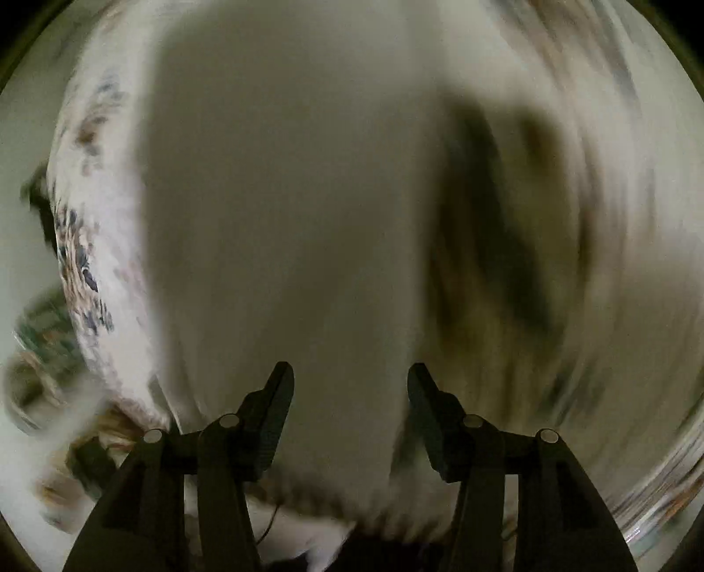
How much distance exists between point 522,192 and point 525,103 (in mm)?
77

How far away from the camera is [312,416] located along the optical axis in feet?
0.877

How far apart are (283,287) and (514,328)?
0.670 feet

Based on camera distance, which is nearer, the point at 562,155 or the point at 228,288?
the point at 562,155

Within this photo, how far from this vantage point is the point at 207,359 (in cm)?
29.8

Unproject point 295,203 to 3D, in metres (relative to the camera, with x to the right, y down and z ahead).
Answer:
(-0.046, -0.081, 0.219)

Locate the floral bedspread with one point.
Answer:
(84,260)

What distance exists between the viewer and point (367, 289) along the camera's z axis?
223 millimetres

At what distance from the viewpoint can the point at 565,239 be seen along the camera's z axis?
163mm

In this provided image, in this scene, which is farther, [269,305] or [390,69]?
[269,305]

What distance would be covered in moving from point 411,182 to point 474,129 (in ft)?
0.225

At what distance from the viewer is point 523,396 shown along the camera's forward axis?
0.628ft

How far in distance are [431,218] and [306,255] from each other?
108 millimetres

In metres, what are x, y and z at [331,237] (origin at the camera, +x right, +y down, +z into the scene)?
(-0.014, -0.050, 0.218)

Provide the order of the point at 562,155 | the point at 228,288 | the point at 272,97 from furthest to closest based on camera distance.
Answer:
the point at 228,288 > the point at 272,97 > the point at 562,155

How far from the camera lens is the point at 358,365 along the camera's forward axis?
23.9cm

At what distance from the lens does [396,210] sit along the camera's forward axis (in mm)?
198

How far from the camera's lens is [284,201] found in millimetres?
221
